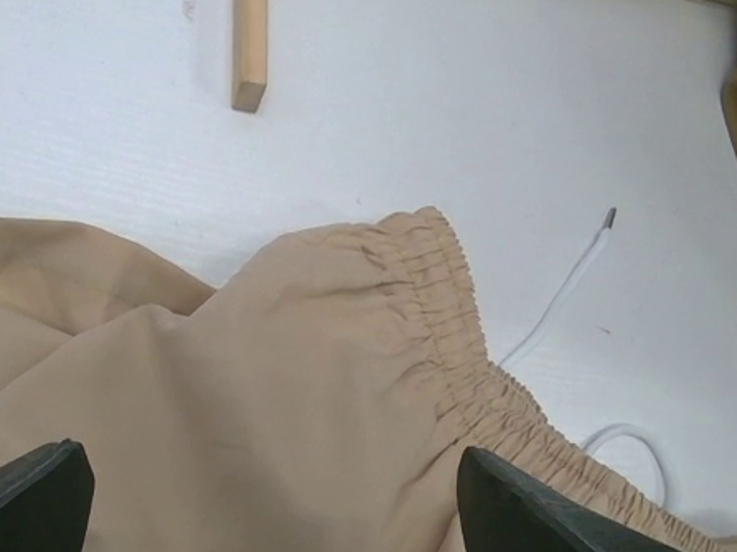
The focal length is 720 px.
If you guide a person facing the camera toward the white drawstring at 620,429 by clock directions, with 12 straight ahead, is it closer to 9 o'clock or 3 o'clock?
9 o'clock
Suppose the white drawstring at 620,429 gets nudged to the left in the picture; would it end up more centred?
yes
